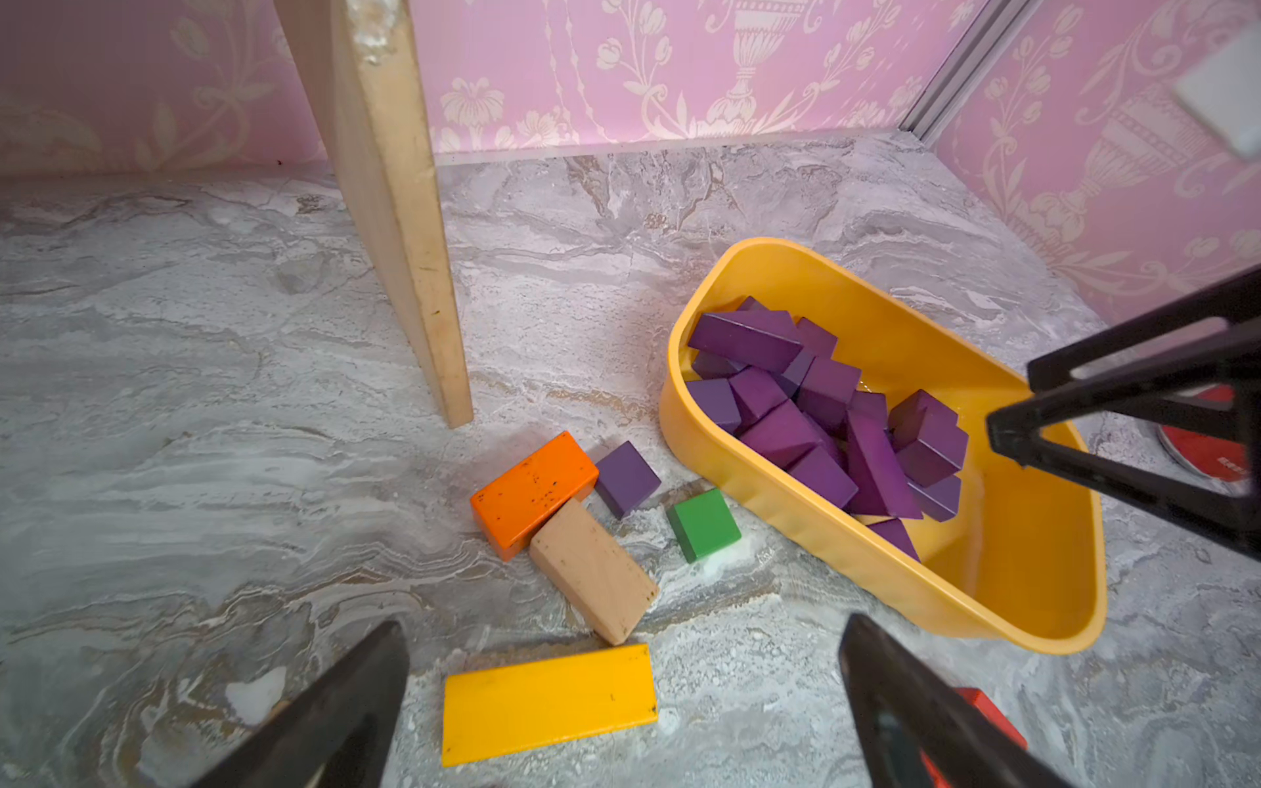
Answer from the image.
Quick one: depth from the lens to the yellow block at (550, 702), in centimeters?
The depth is 19.0 centimeters.
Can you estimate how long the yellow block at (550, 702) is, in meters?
I'd guess 0.089 meters.
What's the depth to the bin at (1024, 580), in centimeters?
I'd say 24.6 centimeters.
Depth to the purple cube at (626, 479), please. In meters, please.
That's 0.248 meters.
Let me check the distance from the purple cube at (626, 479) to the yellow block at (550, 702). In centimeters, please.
I'd say 10.3 centimeters.
